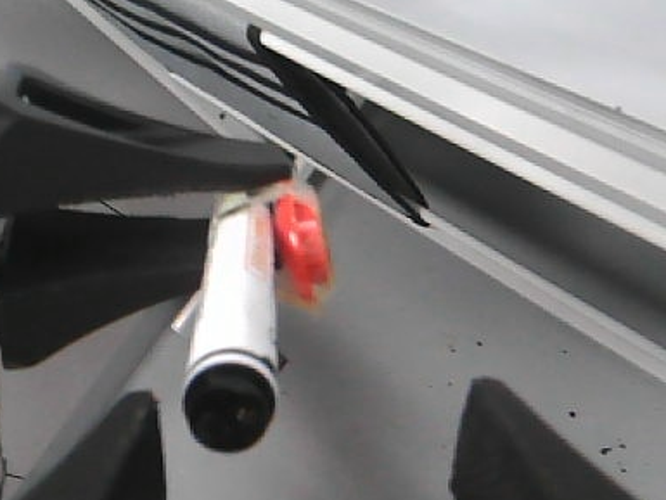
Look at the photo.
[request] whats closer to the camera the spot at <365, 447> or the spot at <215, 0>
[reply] spot at <215, 0>
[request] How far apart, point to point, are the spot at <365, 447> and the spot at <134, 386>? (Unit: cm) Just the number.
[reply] 43.5
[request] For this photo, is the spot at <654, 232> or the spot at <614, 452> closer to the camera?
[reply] spot at <654, 232>
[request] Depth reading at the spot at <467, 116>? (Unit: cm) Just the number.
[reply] 34.4
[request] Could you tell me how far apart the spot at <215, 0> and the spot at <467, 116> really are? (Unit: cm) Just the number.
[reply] 19.2
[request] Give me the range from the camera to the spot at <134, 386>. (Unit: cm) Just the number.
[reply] 141.6
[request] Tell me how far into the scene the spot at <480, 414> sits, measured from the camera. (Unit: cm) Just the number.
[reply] 10.4
